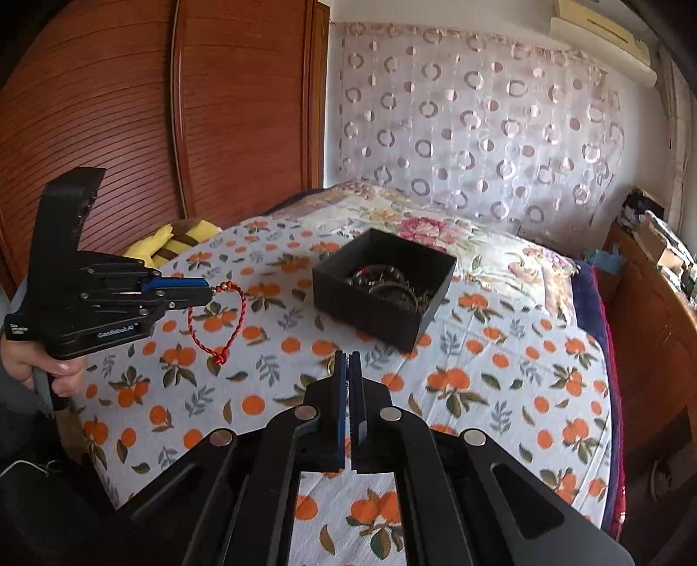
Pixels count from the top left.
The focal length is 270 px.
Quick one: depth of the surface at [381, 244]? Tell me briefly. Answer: Around 36.2 cm.
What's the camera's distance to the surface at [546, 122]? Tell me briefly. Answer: The depth is 117.5 cm.
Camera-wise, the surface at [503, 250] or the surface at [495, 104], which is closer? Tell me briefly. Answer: Looks like the surface at [503, 250].
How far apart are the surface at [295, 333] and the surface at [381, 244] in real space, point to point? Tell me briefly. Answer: It comes to 17.0 cm.
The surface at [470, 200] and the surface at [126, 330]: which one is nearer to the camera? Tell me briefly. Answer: The surface at [126, 330] is closer to the camera.
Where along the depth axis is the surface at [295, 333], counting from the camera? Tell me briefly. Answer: Approximately 28.6 cm.
